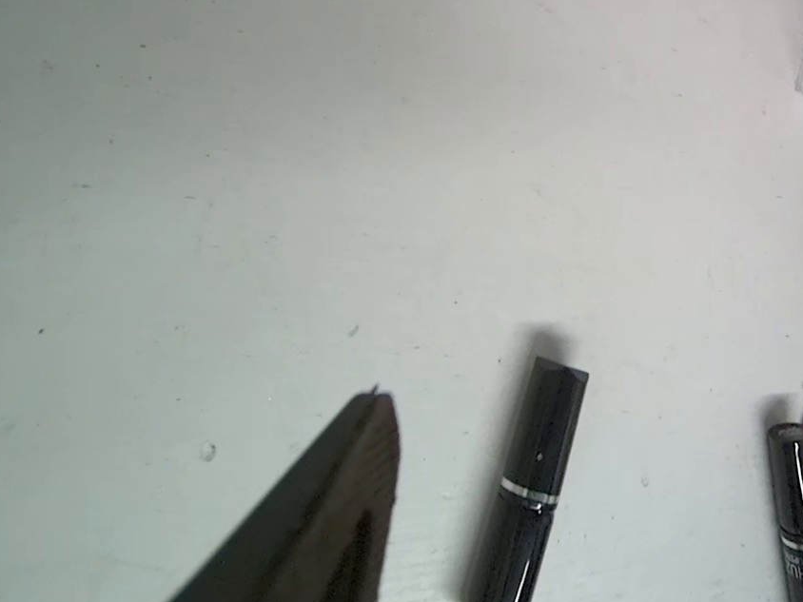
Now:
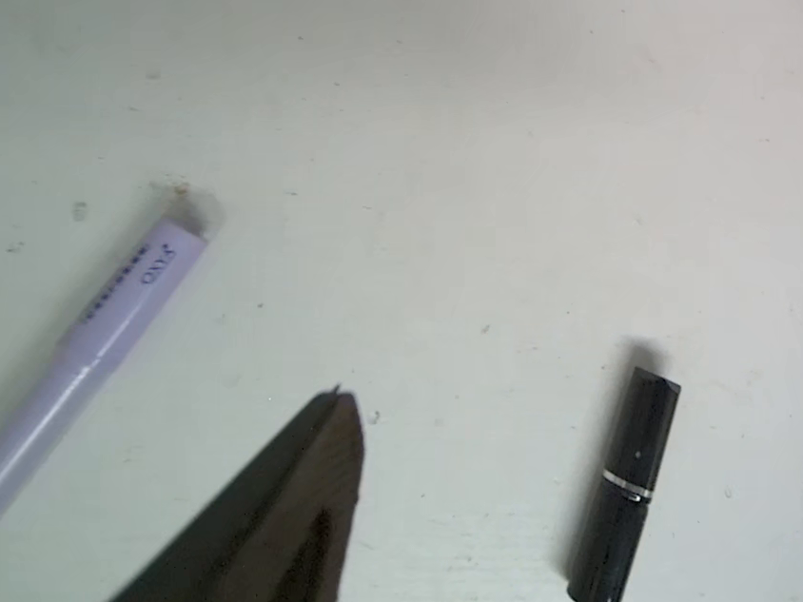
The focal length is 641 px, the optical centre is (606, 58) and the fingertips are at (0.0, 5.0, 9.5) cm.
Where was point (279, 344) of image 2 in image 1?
[66, 376]
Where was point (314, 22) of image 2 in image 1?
out of view
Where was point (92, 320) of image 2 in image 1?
out of view
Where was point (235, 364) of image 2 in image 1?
[5, 409]
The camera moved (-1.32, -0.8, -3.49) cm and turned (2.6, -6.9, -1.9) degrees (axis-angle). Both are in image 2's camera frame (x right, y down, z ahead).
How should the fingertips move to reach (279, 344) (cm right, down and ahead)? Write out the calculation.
Same point in image 1: (66, 376)
Lens distortion: small
With the camera's turn undone = (66, 376) rotated by (-2.6, 6.9, 1.9) degrees = (167, 367)
Parallax in x = 167 - 279 = -112 px
Pixels from centre = 167 - 606 = -439 px
Depth = (focal length × move right - pixels from centre × move ahead) / parallax = (641 × (-1.32) - (-439) × (-3.49)) / (-112) = (-846.12 - 1532.11) / (-112) = -2378.23 / (-112) = 21.2 cm
Right of the camera ≈ -10.8 cm
Down from the camera ≈ 8.9 cm
From the fingertips = (right, down, depth) - fingertips = (-10.8, 8.9, 21.2) - (0.0, 5.0, 9.5) = (-10.8, 3.9, 11.7) cm
Would closing now pinch that exact spot? no
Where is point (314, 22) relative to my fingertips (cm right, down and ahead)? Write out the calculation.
Same point in image 1: out of view, so can't triangulate
Depth by eye ≈ 24.3 cm
Right of the camera = (x - centre x) × depth / focal length = (314 - 606) × 24.3 / 641 = -11.1 cm
Down from the camera = (y - centre y) × depth / focal length = (22 - 58) × 24.3 / 641 = -1.4 cm
From the fingertips = (right, down, depth) - fingertips = (-11.1, -1.4, 24.3) - (0.0, 5.0, 9.5) = (-11.1, -6.4, 14.8) cm
Would closing now pinch that exact spot? no
